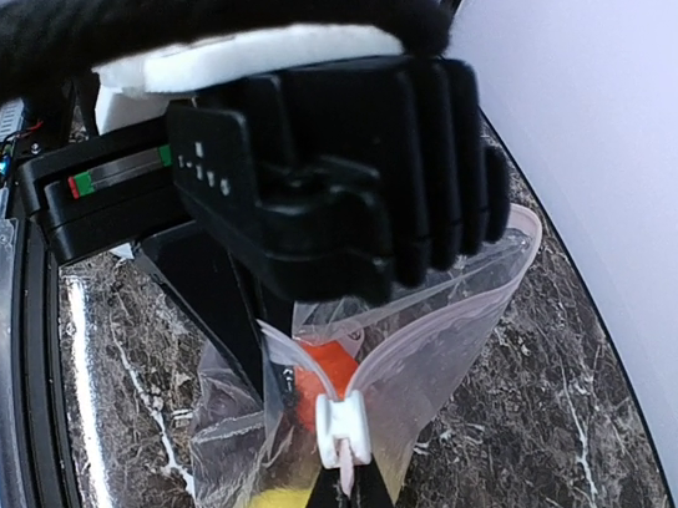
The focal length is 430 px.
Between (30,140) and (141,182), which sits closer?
(141,182)

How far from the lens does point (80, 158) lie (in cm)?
8.9

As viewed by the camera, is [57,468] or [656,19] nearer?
[57,468]

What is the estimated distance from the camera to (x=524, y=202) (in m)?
0.655

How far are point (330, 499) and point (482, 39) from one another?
0.882 metres

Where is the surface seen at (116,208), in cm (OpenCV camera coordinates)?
(-5.4, -1.1, 9.5)

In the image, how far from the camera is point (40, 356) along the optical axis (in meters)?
0.357

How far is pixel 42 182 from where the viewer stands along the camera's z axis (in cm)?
8.5

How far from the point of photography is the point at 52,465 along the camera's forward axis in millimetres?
309

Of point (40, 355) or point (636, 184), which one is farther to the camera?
point (636, 184)

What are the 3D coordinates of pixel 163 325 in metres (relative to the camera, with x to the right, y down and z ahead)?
(-0.181, 0.074, 0.414)

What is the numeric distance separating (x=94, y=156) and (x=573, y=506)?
0.577 meters

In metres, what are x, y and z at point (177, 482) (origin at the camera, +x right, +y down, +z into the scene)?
(-0.151, 0.212, 0.339)

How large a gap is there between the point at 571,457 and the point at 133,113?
0.568 metres

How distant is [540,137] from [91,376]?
742 millimetres

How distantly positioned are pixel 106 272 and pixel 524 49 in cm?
74.5

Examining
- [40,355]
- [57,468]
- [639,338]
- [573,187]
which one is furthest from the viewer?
[573,187]

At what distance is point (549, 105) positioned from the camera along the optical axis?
637 mm

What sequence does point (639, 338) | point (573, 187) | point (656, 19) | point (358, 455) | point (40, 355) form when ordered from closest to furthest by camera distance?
point (358, 455)
point (40, 355)
point (656, 19)
point (639, 338)
point (573, 187)

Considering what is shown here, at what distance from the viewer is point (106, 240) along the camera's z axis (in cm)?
9.3

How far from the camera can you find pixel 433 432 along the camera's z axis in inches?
16.72

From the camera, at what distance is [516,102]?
70.3 centimetres

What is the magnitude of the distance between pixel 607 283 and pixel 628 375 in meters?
0.152
